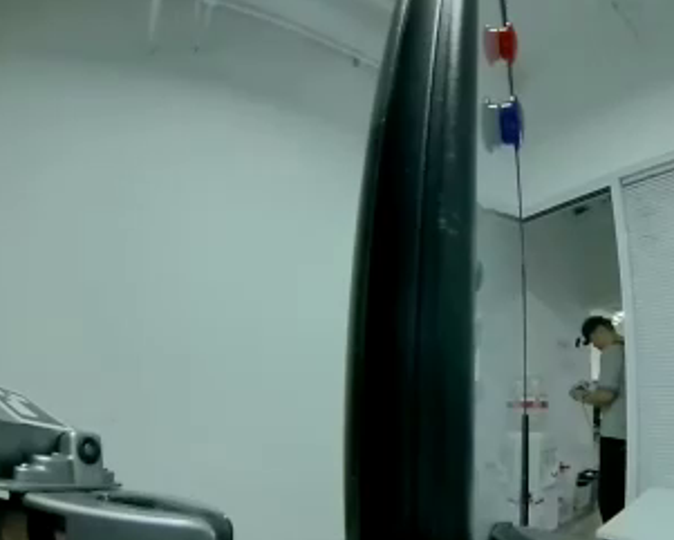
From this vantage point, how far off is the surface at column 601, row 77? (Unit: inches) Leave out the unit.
62.1
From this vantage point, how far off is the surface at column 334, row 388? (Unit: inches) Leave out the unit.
64.4
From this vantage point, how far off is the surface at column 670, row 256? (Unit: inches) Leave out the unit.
40.0
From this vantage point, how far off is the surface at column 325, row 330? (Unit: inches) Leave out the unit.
67.6
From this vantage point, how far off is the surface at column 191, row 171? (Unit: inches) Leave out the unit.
69.0
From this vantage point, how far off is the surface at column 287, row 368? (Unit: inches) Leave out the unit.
63.2
